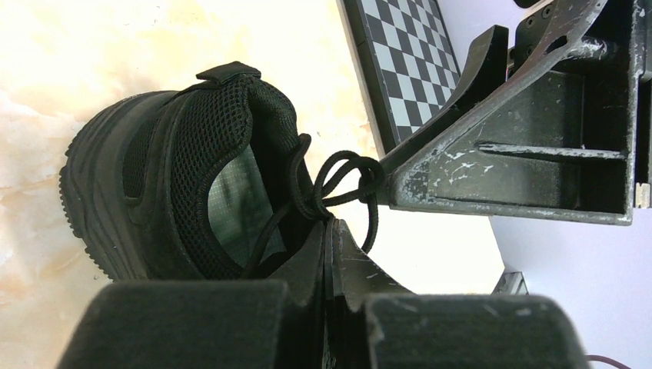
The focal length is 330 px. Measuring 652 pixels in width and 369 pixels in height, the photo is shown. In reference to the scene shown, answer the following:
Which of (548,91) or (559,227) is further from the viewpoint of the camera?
(559,227)

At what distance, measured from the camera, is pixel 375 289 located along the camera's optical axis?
7.7 centimetres

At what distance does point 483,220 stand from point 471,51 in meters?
0.463

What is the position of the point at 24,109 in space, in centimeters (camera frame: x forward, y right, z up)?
(16.2, -15.1, 3.7)

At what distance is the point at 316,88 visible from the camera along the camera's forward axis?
33.3cm

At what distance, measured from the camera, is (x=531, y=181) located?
12.2cm

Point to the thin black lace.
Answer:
[373, 219]

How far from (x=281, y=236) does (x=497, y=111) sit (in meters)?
0.103

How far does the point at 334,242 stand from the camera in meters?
0.112

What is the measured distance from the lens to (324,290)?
0.252ft

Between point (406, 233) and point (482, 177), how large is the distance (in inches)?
11.02

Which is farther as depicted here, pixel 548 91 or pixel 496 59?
pixel 496 59

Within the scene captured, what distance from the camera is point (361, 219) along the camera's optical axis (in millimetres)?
335

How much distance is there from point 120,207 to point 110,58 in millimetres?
113

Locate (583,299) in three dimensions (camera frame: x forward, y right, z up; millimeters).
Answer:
(605, 464, -212)

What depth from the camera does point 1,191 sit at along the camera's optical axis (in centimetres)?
14.9

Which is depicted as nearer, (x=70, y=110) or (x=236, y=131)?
(x=236, y=131)

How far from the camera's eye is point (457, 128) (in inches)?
4.57
